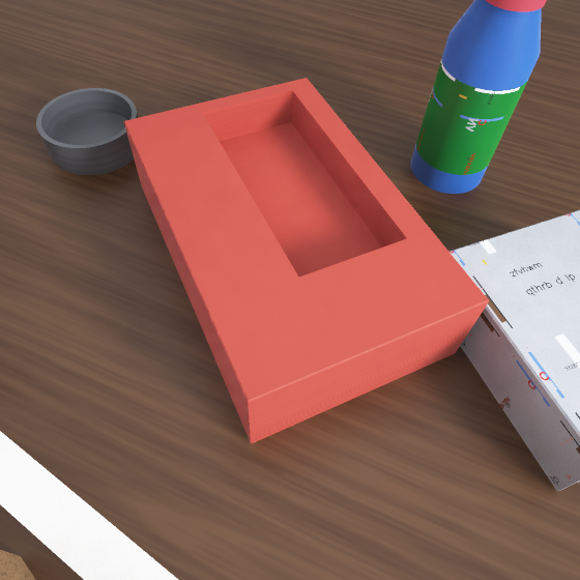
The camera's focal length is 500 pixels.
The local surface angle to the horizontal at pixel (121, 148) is 88 deg.
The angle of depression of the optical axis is 55 deg.
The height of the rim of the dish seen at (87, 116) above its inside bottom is 1.5 centimetres.
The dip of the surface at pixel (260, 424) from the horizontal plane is 90 deg.
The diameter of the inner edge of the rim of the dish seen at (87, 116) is 5.2 centimetres.
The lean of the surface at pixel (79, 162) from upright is 2 deg.
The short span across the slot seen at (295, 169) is 5.3 centimetres.
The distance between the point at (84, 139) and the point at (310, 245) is 16.8 centimetres.
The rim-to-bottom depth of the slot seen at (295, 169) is 2.1 centimetres.
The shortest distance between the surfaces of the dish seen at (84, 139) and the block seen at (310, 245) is 2.1 centimetres.
